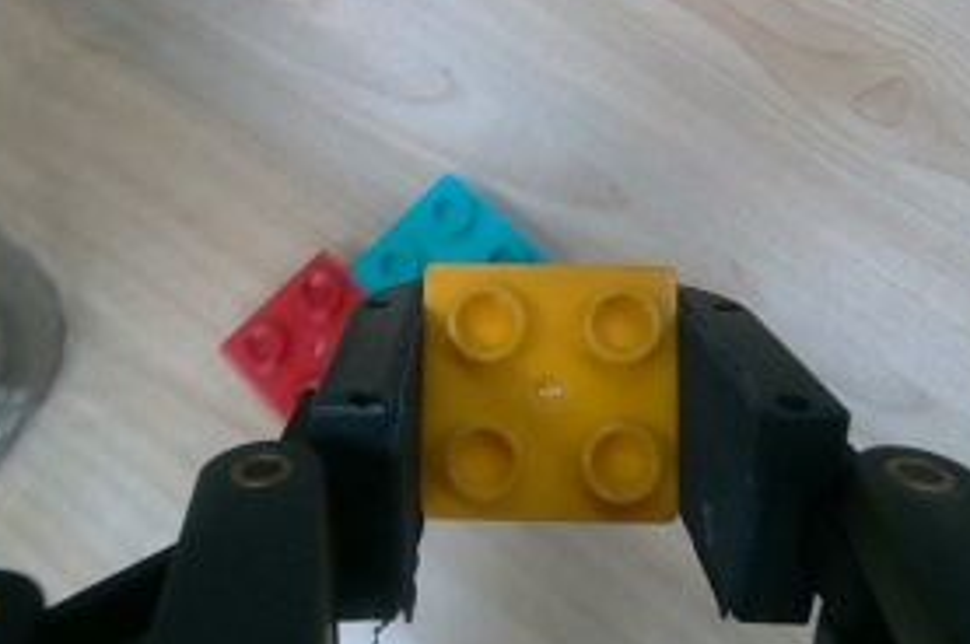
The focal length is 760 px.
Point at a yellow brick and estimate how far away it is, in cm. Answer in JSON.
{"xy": [548, 337], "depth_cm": 10.0}
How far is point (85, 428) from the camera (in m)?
0.180
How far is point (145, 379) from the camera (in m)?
0.182
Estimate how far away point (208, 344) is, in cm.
18.3
